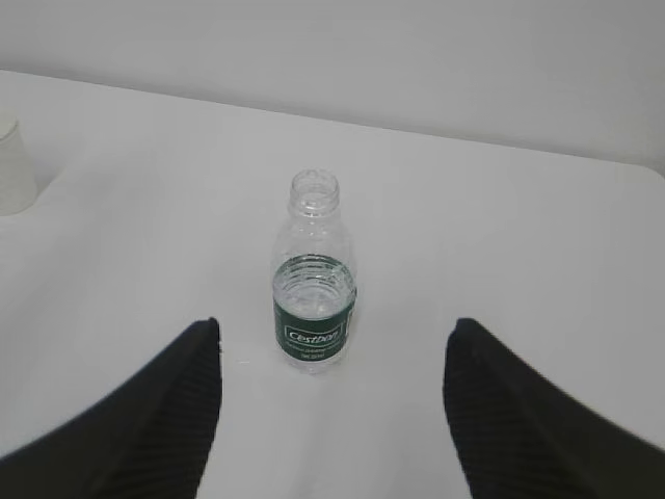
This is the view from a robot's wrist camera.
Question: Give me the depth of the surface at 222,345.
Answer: ~418 mm

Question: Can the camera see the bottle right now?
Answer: Yes

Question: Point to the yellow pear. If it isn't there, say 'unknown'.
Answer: unknown

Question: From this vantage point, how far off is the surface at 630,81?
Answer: ~562 mm

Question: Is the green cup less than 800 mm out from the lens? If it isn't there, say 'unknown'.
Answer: unknown

